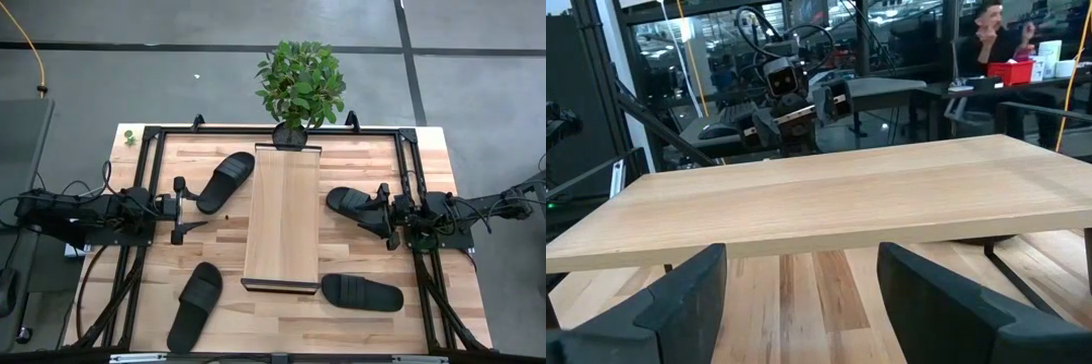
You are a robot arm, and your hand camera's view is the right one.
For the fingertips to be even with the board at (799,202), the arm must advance 152 millimetres.
